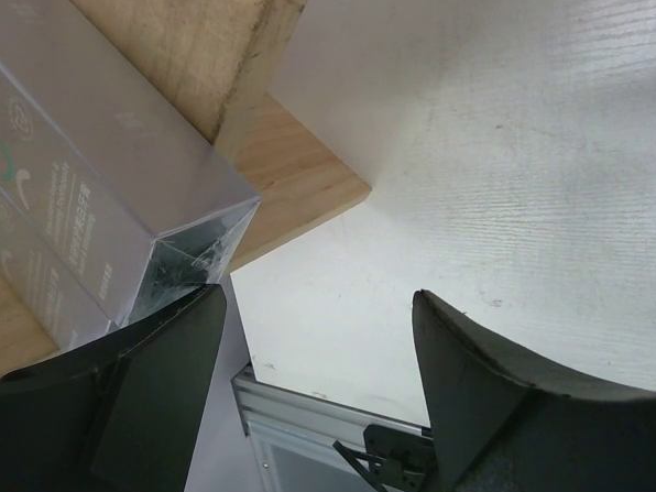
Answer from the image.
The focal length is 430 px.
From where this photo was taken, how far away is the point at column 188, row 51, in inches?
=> Approx. 5.0 in
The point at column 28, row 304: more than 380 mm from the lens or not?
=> No
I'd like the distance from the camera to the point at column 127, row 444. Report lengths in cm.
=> Approx. 8.3 cm
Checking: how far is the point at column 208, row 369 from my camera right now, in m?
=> Approx. 0.135 m
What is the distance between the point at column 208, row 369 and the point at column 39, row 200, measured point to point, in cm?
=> Approx. 7.1 cm
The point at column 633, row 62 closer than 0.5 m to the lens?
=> Yes
